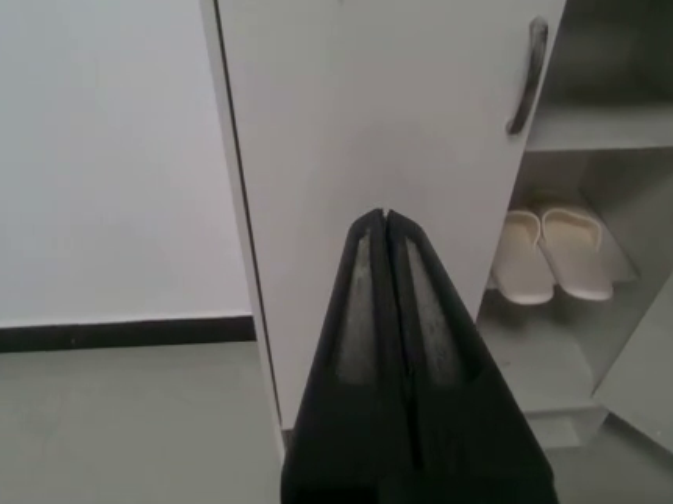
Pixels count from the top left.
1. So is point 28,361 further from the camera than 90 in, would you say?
no
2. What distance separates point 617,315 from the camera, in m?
0.701 m
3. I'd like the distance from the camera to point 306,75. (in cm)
35.9 cm
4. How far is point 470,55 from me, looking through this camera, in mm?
363 mm
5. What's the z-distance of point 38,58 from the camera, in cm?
60.9 cm
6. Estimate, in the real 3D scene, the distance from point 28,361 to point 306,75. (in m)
0.866 m
